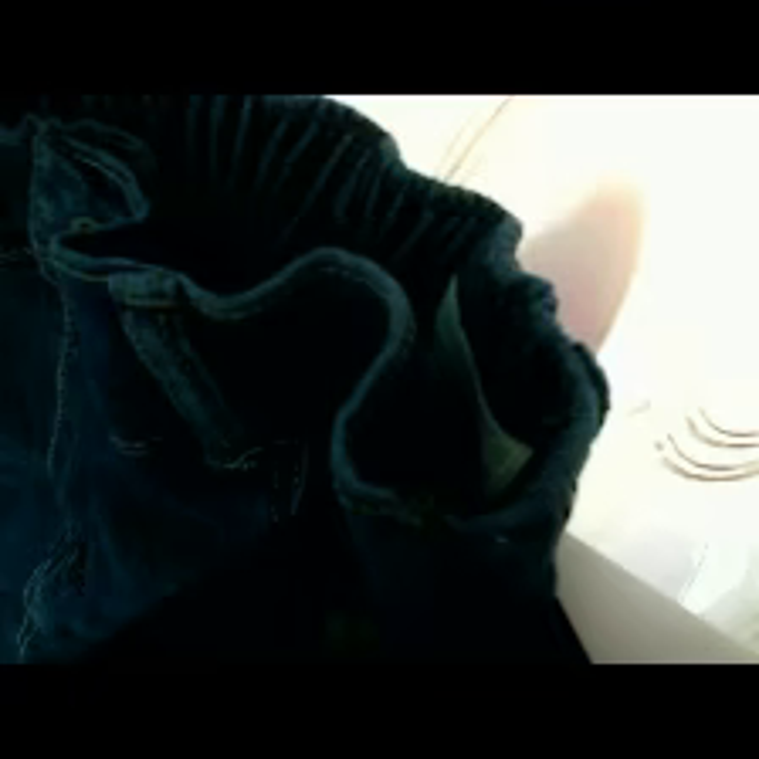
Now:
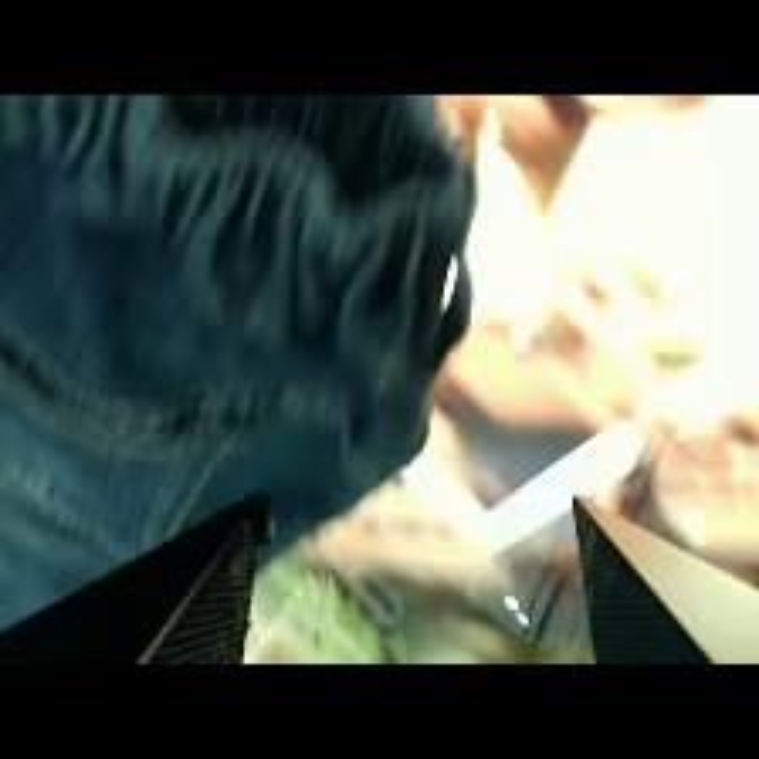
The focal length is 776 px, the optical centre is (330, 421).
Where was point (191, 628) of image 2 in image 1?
on the gripper
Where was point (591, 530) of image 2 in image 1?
on the gripper
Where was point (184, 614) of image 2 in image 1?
on the gripper
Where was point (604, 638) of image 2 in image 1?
on the gripper
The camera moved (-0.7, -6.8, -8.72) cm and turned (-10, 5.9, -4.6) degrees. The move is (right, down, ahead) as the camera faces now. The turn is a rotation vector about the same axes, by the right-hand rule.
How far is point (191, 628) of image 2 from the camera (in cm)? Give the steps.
In image 1: it moves with the camera, so can't triangulate
Depth by eye ≈ 12.4 cm
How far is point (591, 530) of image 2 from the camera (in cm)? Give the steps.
In image 1: it moves with the camera, so can't triangulate
Depth by eye ≈ 14.8 cm
